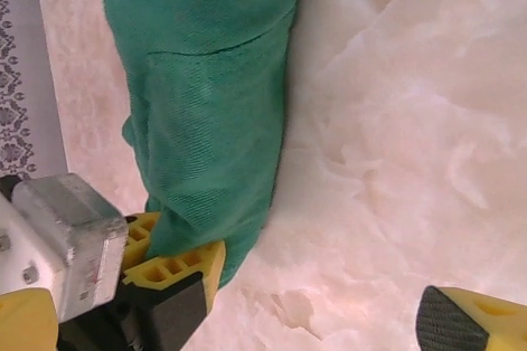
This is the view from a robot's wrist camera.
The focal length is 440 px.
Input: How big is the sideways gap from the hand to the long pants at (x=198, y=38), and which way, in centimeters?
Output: Left: 1.6 cm
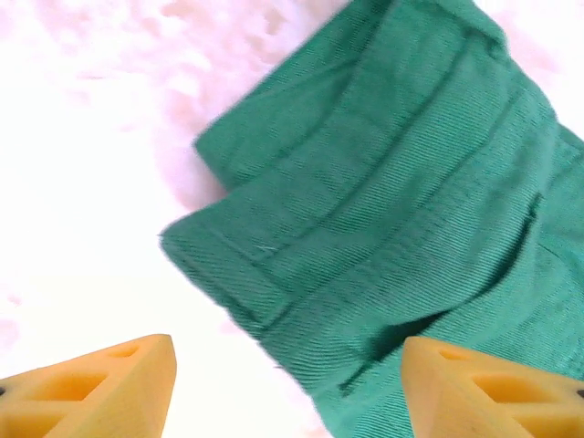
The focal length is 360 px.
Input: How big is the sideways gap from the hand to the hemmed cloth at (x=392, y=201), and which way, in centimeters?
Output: Right: 4.4 cm
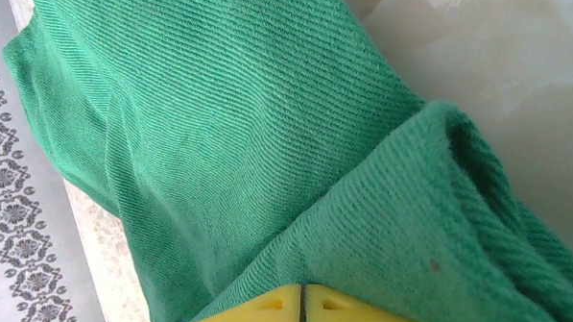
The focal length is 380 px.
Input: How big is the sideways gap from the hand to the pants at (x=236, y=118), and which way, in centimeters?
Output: Left: 2.0 cm
